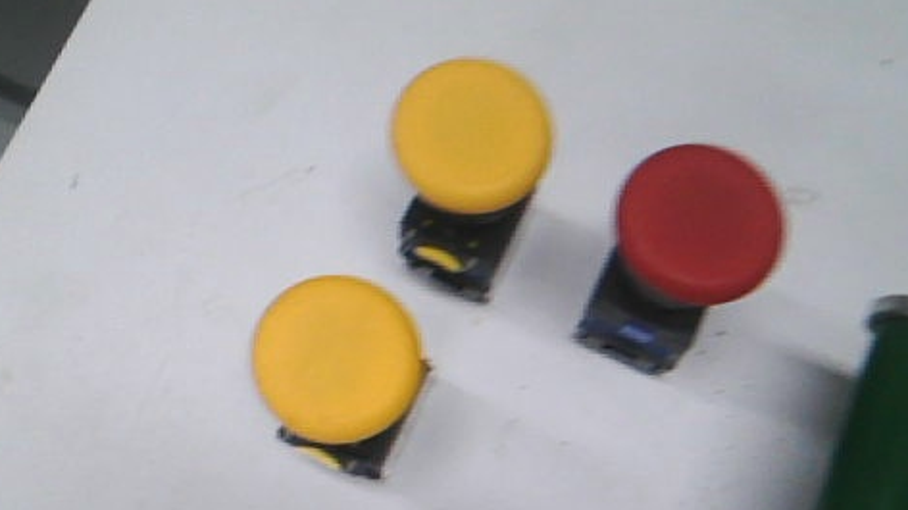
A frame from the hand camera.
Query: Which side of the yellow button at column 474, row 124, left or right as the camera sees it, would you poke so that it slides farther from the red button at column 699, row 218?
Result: right
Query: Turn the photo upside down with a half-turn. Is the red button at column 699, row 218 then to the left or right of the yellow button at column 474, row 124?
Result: left
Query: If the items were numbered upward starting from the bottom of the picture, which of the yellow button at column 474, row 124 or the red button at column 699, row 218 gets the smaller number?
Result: the red button
